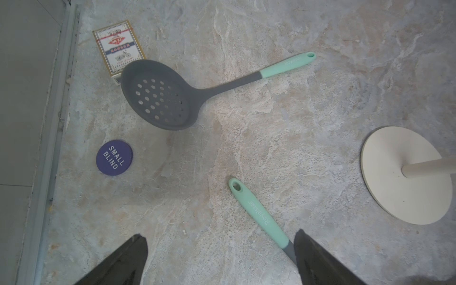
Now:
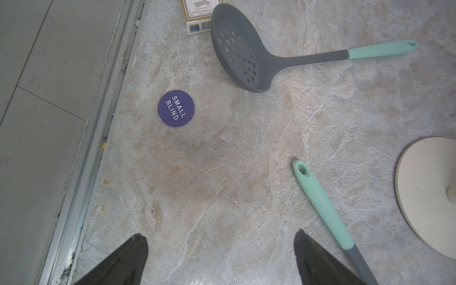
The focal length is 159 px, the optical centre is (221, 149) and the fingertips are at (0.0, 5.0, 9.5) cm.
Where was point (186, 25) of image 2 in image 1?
[112, 78]
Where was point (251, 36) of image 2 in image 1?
[172, 77]
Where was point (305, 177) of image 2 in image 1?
[239, 193]
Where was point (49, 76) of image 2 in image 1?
out of view
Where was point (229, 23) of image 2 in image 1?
[146, 74]
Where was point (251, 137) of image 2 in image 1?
[189, 167]
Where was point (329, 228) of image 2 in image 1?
[267, 232]
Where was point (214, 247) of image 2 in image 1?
[169, 280]
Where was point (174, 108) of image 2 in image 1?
[112, 158]
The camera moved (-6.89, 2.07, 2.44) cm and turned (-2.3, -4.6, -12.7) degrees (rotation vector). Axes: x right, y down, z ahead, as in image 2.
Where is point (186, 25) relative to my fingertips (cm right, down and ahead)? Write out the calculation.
Match in image 1: (112, 78)
Lens distortion: small
Without the rotation = (112, 78) rotated by (2.3, 4.6, 12.7) degrees = (146, 53)
Parallax in x = 146 - 186 = -40 px
Pixels from centre = 146 - 221 = -75 px
Depth = (focal length * move right - pixels from centre * move ahead) / parallax = (159 * (-6.89) - (-75) * 2.44) / (-40) = (-1095.51 - (-183)) / (-40) = -912.51 / (-40) = 22.8 cm
Right of the camera ≈ -5.0 cm
Down from the camera ≈ -16.7 cm
Offset = (right, down, depth) - fingertips = (-5.0, -16.7, 22.8) - (0.0, 5.0, 9.5) = (-5.0, -21.7, 13.3) cm
Between the fingers? no
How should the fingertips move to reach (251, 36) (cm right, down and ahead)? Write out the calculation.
Match in image 1: (172, 77)
Lens distortion: small
Without the rotation = (172, 77) rotated by (2.3, 4.6, 12.7) degrees = (202, 63)
Parallax in x = 202 - 251 = -49 px
Pixels from centre = 202 - 221 = -19 px
Depth = (focal length * move right - pixels from centre * move ahead) / parallax = (159 * (-6.89) - (-19) * 2.44) / (-49) = (-1095.51 - (-46.36)) / (-49) = -1049.15 / (-49) = 21.4 cm
Right of the camera ≈ 4.0 cm
Down from the camera ≈ -14.2 cm
Offset = (right, down, depth) - fingertips = (4.0, -14.2, 21.4) - (0.0, 5.0, 9.5) = (4.0, -19.2, 11.9) cm
Between the fingers? no
